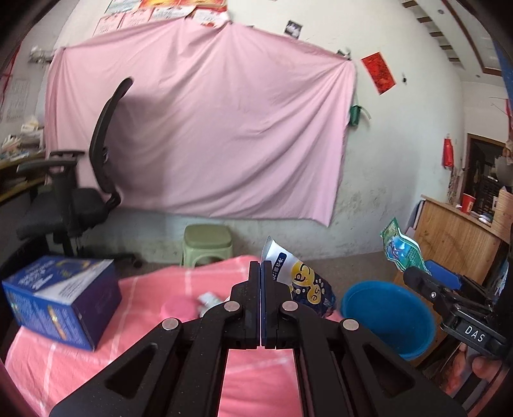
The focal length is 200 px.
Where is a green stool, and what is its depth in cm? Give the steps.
Pixel: (204, 241)
Opposite edges: (182, 245), (232, 245)
Apparent size = 232 - 182 = 50 px
Physical size ≈ 23.3 cm
Distance from the camera = focal length × physical size / apparent size = 200 × 23.3 / 50 = 93.2 cm
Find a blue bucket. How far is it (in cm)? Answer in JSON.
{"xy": [387, 309], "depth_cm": 42.8}
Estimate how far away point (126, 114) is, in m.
0.726
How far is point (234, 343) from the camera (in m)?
0.063
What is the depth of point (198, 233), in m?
0.938
